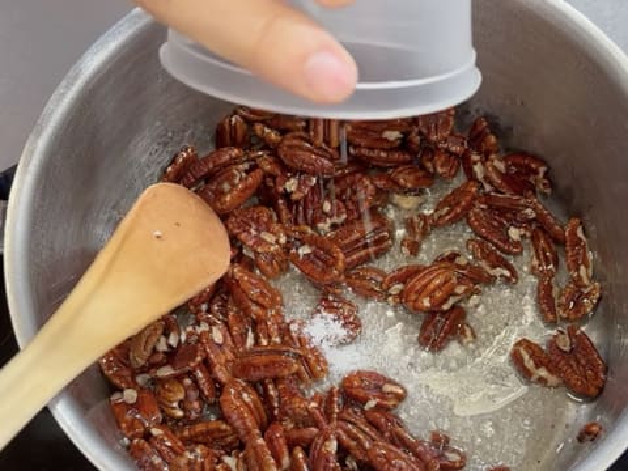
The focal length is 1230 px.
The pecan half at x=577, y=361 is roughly 18 millimeters across.
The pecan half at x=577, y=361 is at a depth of 489 millimeters.
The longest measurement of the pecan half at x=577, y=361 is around 30 millimeters.
